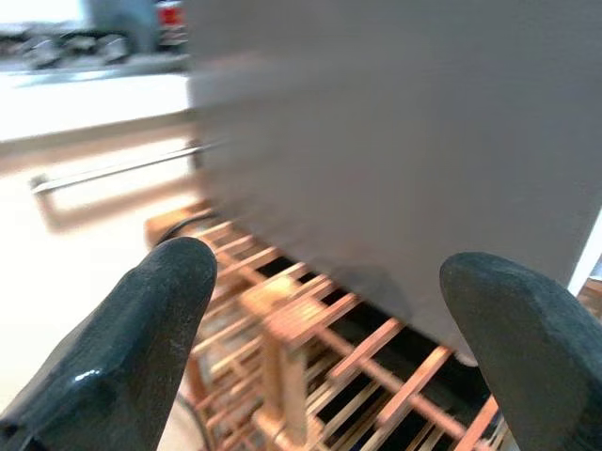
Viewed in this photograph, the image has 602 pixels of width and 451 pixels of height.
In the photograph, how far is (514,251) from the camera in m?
0.234

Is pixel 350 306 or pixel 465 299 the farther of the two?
pixel 350 306

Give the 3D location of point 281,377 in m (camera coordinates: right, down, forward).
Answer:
(-0.020, 0.141, 0.360)

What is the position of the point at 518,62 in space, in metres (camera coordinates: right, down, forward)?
(0.111, -0.085, 0.195)

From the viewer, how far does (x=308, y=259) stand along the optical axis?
397 mm

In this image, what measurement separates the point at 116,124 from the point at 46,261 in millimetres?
172

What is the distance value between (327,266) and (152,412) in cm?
31.3

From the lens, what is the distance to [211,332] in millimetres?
611

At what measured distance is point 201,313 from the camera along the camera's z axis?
9.2cm

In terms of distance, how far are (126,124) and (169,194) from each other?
0.349 ft

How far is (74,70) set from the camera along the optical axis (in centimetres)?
44.0

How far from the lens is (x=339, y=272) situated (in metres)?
0.367

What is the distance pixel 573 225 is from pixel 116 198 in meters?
0.446

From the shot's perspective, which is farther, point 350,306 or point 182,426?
point 182,426

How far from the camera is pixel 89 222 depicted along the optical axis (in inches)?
17.48

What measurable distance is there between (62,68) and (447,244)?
0.464m

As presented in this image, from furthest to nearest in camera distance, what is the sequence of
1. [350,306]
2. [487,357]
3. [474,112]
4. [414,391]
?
1. [350,306]
2. [414,391]
3. [474,112]
4. [487,357]

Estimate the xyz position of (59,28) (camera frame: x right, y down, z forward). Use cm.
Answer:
(-43.1, -35.3, 67.5)

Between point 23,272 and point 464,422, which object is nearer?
point 464,422

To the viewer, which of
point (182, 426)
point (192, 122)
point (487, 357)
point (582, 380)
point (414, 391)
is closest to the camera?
point (582, 380)

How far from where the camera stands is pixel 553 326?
64 millimetres

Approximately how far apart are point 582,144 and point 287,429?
0.374 m

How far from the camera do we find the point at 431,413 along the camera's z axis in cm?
26.9
